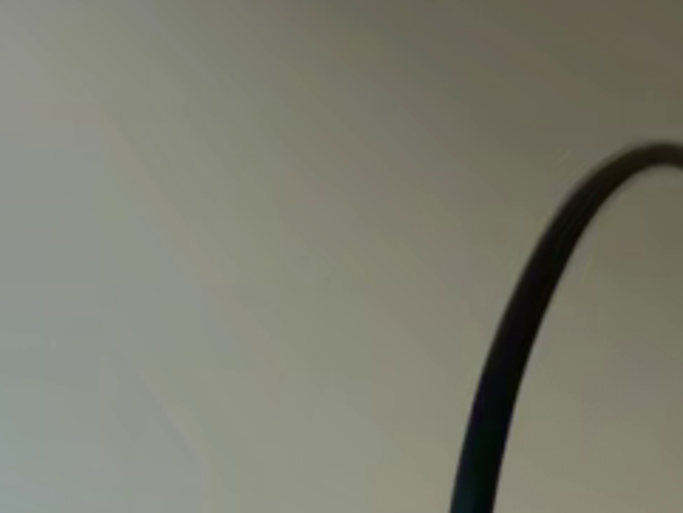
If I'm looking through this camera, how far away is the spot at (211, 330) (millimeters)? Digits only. 512
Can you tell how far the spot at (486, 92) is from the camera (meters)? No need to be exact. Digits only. 0.44
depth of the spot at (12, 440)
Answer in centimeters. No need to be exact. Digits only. 56
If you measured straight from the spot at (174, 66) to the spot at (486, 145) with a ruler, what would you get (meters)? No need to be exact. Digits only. 0.15
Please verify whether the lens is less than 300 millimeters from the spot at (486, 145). no
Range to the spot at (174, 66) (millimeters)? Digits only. 440
